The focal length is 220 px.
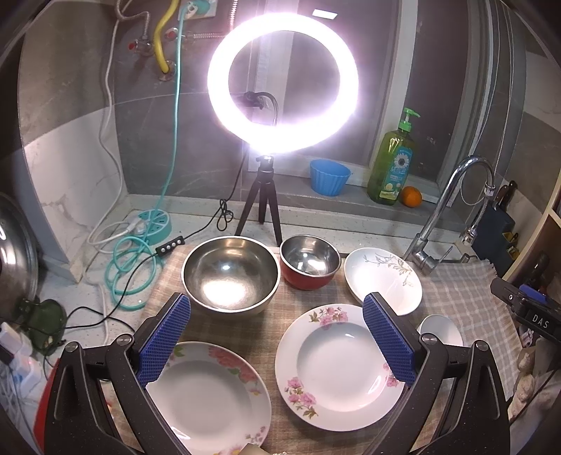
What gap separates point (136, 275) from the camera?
37.7cm

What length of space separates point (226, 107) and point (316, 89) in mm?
313

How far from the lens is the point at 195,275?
31.2cm

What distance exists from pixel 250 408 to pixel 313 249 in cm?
30.2

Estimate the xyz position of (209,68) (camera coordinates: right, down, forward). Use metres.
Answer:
(-0.104, -0.254, 0.249)

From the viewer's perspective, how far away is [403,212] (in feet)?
1.819

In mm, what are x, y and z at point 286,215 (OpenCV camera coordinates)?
(25, -44, 558)

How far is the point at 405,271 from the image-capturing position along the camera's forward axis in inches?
16.13

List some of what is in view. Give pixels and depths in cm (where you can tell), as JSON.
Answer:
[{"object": "large steel bowl", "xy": [231, 273], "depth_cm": 34.3}, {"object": "small white bowl", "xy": [440, 331], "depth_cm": 27.2}, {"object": "bright ring light", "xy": [282, 84]}, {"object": "smaller red bowl", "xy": [310, 263], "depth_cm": 40.6}, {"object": "small tripod", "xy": [261, 200]}, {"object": "checked cloth", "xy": [466, 305]}]

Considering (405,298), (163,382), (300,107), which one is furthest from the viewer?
(300,107)

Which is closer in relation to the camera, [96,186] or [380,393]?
[380,393]

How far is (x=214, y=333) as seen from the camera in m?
0.291

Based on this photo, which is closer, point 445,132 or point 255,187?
point 255,187

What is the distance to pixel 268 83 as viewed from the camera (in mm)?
454

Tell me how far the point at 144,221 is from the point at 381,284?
0.547 m

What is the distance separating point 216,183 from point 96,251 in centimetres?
36.1

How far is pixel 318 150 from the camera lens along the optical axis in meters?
0.591

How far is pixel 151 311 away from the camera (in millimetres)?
290
